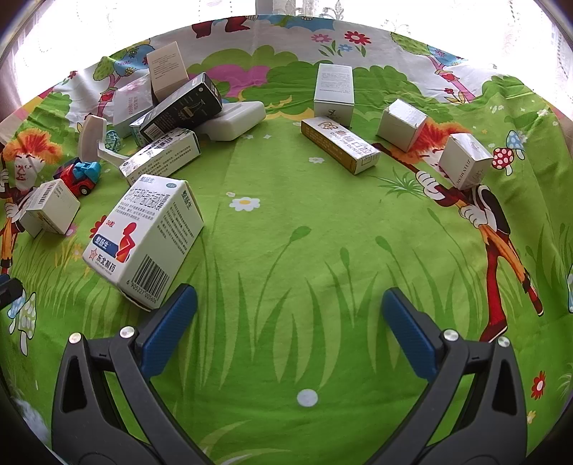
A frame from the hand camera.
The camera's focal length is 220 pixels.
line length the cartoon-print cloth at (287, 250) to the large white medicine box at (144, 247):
8.0 centimeters
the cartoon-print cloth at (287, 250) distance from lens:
13.0 centimeters
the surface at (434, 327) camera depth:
6.9 centimeters
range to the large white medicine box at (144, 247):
8.8 centimeters
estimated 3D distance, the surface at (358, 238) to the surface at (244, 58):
31.1 centimeters
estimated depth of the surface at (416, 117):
18.2 centimeters
